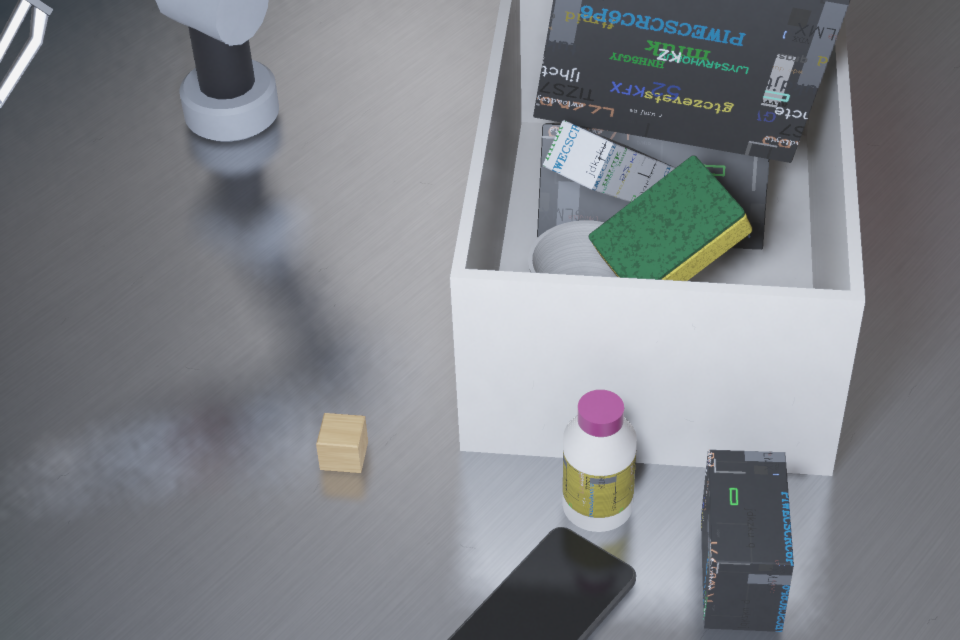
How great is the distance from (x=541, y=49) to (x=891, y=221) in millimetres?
318

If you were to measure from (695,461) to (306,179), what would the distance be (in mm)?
436

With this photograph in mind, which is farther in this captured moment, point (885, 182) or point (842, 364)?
point (885, 182)

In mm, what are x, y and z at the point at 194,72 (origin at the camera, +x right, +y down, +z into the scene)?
(-249, -215, 1445)

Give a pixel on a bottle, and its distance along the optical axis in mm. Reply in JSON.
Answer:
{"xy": [599, 463], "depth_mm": 1073}

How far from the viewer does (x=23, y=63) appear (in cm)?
117.5

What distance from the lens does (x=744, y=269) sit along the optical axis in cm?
129.5

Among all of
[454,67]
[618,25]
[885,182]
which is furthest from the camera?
[454,67]

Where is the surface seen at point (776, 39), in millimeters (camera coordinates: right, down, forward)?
(201, -190, 1126)

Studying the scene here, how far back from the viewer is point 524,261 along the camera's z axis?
4.295 ft

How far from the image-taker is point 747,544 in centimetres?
102.2

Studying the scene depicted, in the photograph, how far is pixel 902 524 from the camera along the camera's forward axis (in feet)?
3.673

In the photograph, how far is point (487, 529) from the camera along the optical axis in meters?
1.127

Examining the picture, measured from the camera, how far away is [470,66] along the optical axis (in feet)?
4.913

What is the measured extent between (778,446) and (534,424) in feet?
0.550

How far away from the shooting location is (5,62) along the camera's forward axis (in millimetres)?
1523

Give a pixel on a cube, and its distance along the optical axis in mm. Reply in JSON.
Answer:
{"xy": [342, 442], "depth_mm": 1147}

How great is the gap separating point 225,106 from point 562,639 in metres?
0.589

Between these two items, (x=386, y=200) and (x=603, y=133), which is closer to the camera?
(x=603, y=133)
